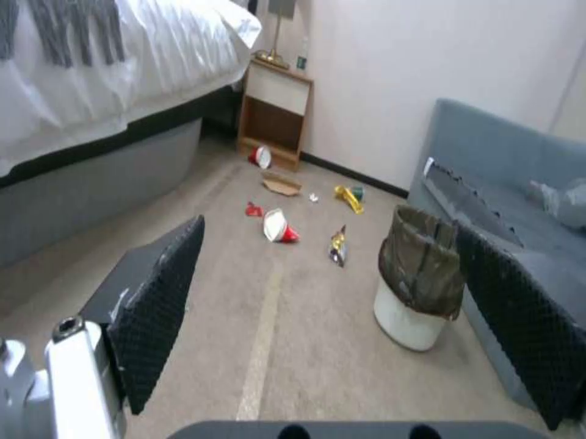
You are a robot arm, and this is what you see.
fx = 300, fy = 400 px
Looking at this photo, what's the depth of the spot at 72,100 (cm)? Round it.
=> 59 cm.
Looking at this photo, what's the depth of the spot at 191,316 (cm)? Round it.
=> 73 cm.
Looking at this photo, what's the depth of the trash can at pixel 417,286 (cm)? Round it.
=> 80 cm.
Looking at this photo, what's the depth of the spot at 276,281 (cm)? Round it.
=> 95 cm.
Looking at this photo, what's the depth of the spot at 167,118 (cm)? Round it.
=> 108 cm.
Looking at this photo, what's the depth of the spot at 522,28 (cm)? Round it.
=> 179 cm.
